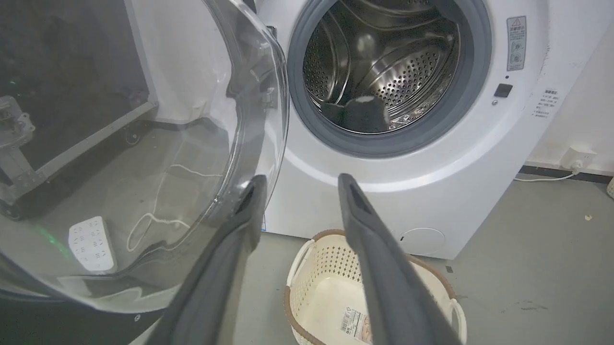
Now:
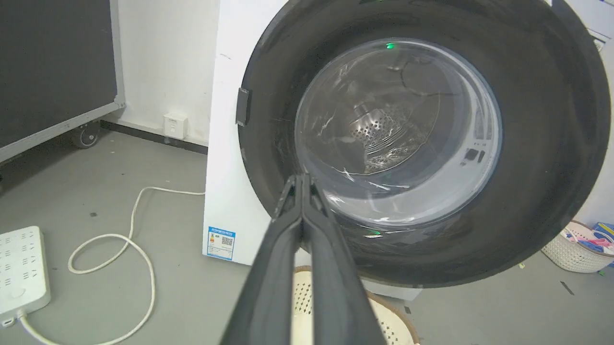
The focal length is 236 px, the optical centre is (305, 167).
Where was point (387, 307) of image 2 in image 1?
[422, 266]
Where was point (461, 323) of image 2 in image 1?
[513, 281]
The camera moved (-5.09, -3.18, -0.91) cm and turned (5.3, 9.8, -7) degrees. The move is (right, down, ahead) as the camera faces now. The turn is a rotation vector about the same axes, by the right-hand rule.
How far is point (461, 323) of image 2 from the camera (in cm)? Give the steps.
In image 1: (513, 281)
Lens distortion: too large to triangulate
Estimated depth ≈ 68.2 cm
